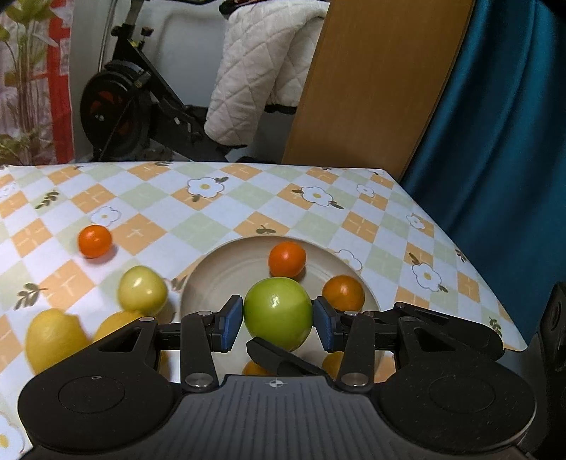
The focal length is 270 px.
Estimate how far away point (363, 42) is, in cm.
42.9
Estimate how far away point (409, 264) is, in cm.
35.6
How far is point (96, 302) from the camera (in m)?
0.206
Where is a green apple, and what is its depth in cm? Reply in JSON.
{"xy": [278, 307], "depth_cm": 14.2}
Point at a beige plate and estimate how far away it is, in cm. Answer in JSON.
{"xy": [234, 265], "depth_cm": 27.1}
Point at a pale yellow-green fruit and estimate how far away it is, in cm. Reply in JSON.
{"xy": [63, 336], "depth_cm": 13.5}
